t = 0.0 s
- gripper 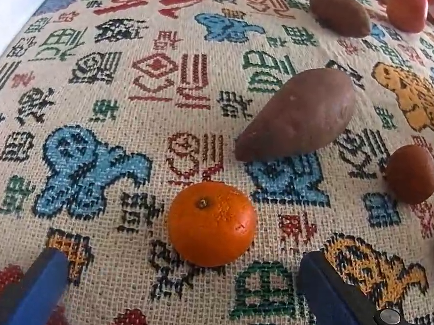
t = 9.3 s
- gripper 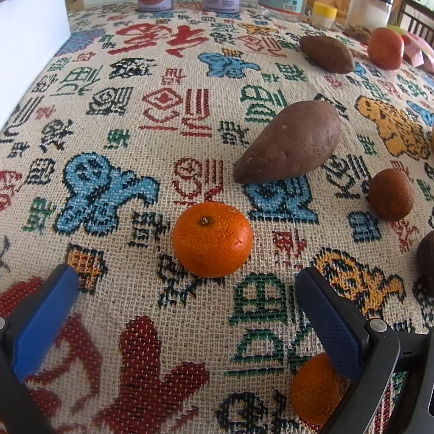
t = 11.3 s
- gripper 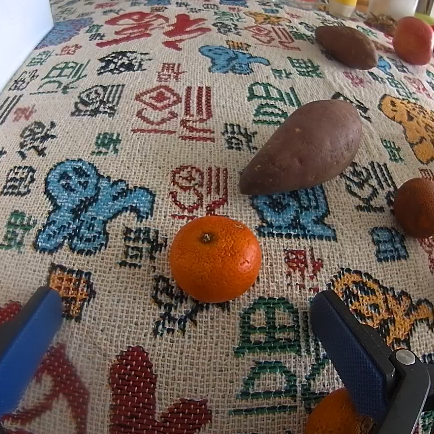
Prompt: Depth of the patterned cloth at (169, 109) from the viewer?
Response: approximately 0.186 m

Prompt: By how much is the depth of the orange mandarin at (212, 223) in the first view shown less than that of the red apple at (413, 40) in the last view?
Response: 0.145 m

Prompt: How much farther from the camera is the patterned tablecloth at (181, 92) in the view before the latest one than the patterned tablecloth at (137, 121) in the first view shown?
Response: 0.038 m

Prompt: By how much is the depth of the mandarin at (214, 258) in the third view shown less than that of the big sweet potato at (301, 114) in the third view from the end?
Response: 0.028 m

